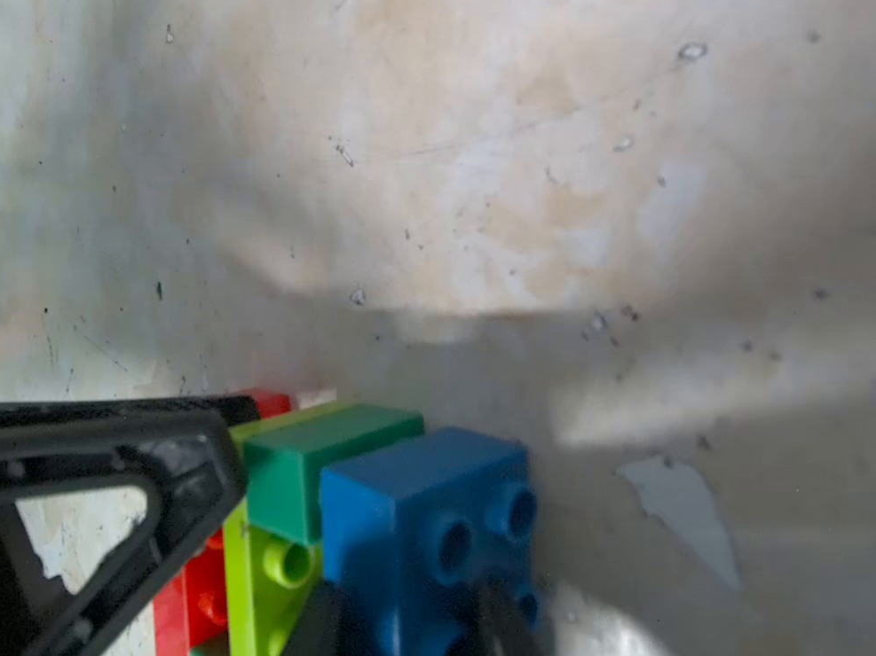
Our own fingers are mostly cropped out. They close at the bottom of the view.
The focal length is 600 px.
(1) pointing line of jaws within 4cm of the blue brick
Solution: Yes
